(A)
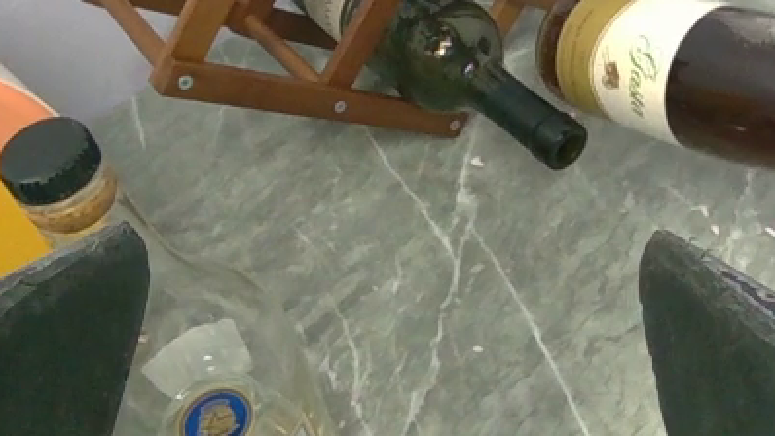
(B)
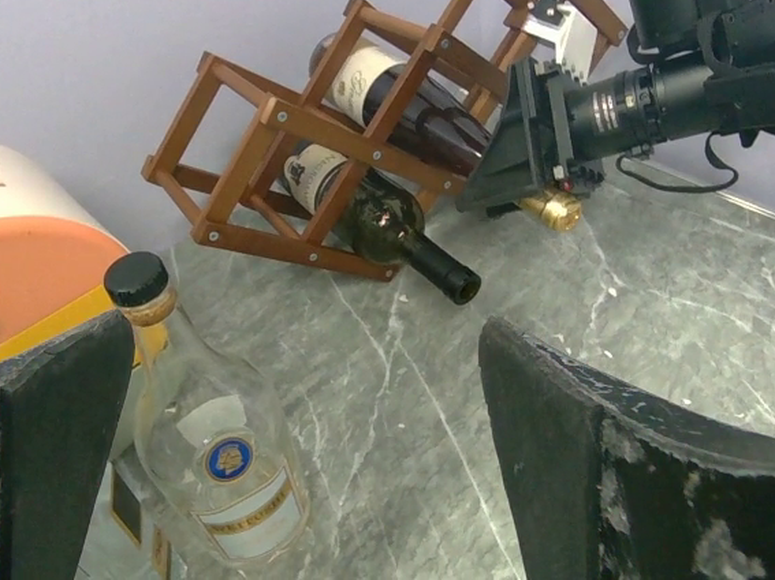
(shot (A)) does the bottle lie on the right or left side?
right
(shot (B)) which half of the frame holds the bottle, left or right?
left
